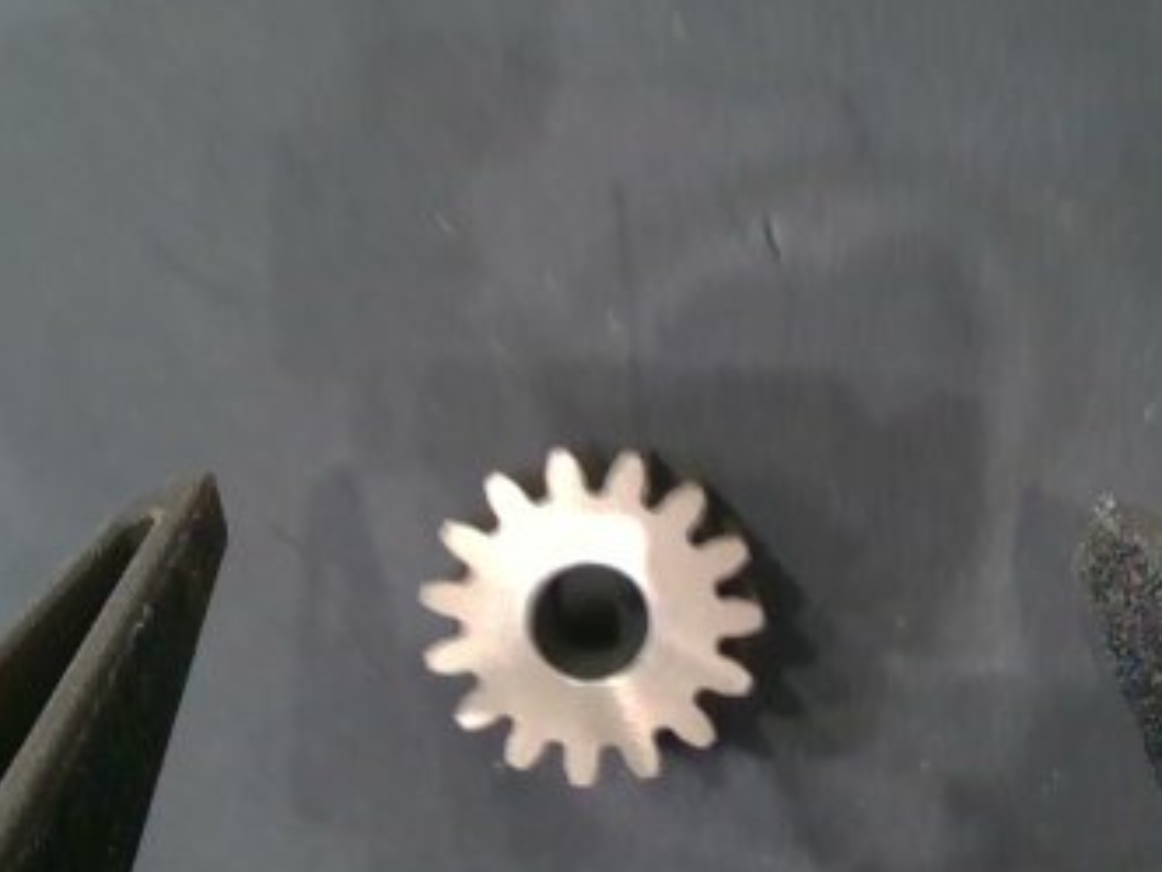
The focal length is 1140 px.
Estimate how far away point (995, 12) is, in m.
0.147
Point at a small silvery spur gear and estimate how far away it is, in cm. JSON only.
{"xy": [593, 611], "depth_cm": 15.0}
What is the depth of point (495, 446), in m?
0.162
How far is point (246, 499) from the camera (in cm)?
16.8
